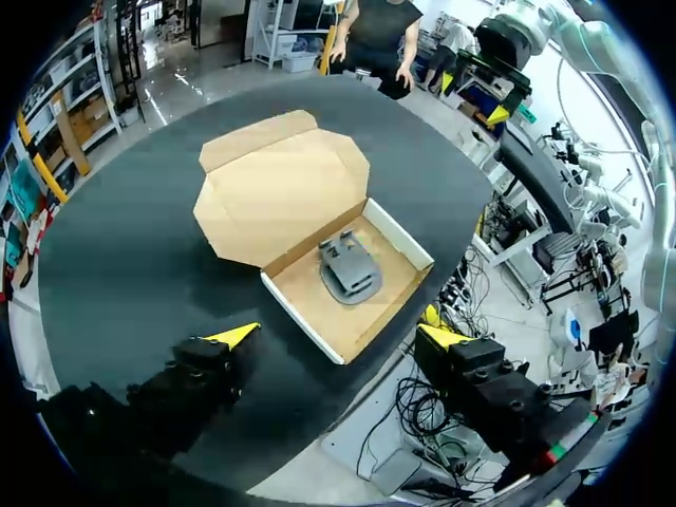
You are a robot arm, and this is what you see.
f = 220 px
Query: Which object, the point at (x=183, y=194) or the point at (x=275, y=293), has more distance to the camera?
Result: The point at (x=183, y=194) lies farther out.
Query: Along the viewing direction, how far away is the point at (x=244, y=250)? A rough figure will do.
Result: Around 239 mm.
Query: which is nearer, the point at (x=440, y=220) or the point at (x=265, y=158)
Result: That's the point at (x=265, y=158).
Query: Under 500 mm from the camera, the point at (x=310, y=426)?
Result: Yes.
